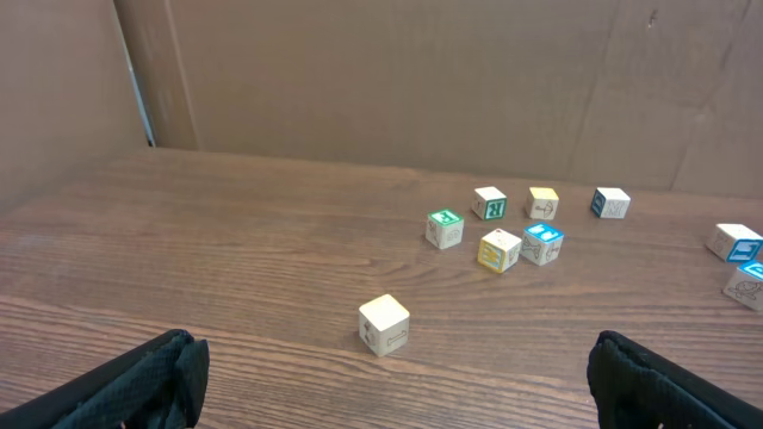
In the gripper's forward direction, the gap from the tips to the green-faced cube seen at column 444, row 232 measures 30 centimeters.
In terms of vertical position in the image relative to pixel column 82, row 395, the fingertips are further up.
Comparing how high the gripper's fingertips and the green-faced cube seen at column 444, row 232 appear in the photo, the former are lower.
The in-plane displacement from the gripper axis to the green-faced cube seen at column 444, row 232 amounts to 7 centimeters to the right and 13 centimeters down.
